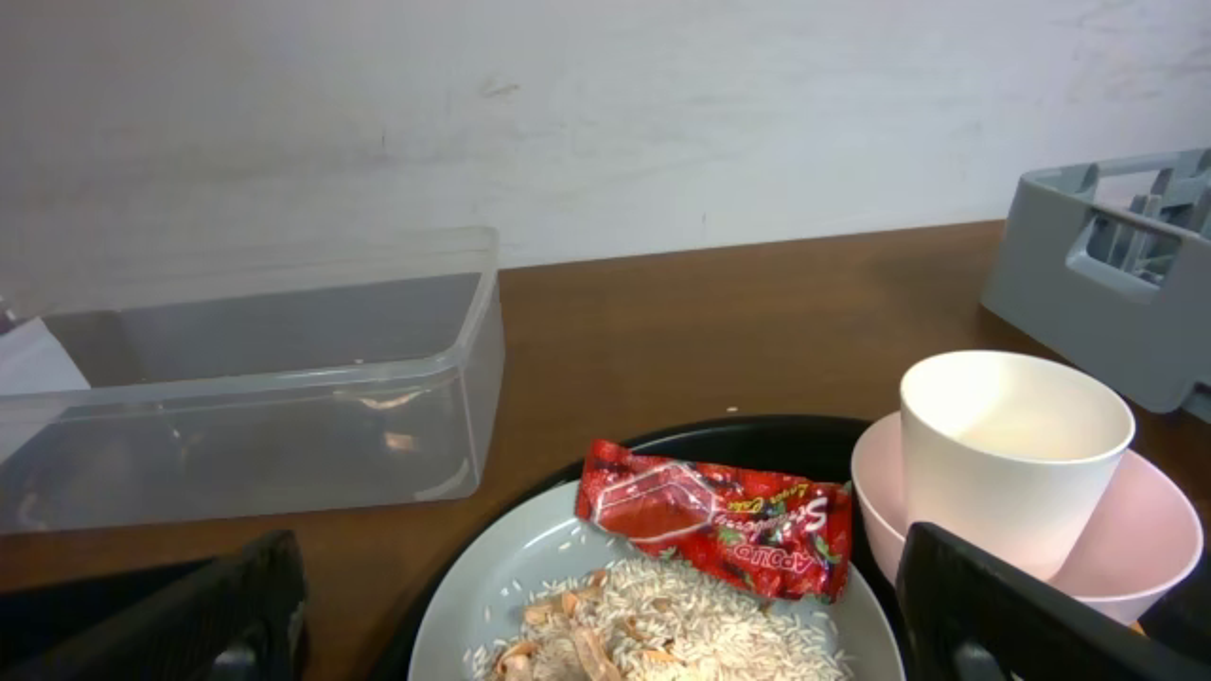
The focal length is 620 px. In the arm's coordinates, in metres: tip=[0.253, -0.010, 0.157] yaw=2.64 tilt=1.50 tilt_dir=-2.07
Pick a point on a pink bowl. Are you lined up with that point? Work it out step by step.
Pink bowl: pixel (1138, 549)
Going straight down, the gripper lands: below the image
Gap right in the image: about 0.205 m
Gap up in the image: about 0.104 m
Image right, in the arm's axes = (cos(yaw), sin(yaw)) = (cos(2.64), sin(2.64)) = (-0.877, 0.481)
Image up, in the arm's axes = (-sin(yaw), cos(yaw)) = (-0.481, -0.877)
Move = gap right * image right + gap up * image up = 0.205 * (-0.877, 0.481) + 0.104 * (-0.481, -0.877) = (-0.230, 0.007) m
Goal = tip + move = (0.253, -0.010) + (-0.230, 0.007) = (0.023, -0.003) m
Distance to move = sqrt((-0.230)^2 + 0.007^2) = 0.230 m
Lined up (within 0.02 m)? 0.230 >= 0.02, so no
